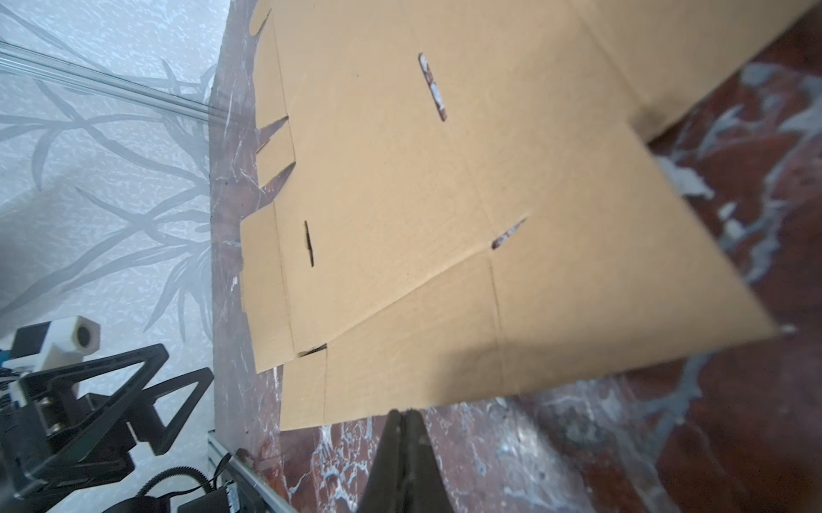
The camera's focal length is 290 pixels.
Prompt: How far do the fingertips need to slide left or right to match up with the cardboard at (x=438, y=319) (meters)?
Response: right: 0.015

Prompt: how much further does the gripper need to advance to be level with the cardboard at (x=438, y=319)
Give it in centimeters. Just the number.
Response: 3.7

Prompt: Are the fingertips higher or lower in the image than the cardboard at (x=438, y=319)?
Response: lower

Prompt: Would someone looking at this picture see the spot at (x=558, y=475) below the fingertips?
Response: yes

